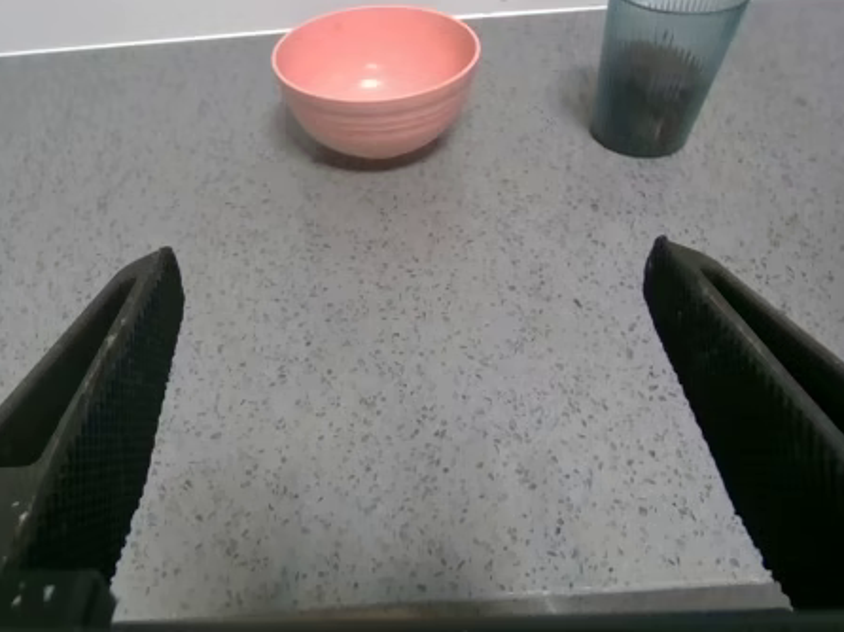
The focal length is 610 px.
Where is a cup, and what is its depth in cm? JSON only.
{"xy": [661, 93], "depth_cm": 40.6}
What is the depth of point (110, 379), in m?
0.086
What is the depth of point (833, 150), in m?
0.435
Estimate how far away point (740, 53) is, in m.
0.543
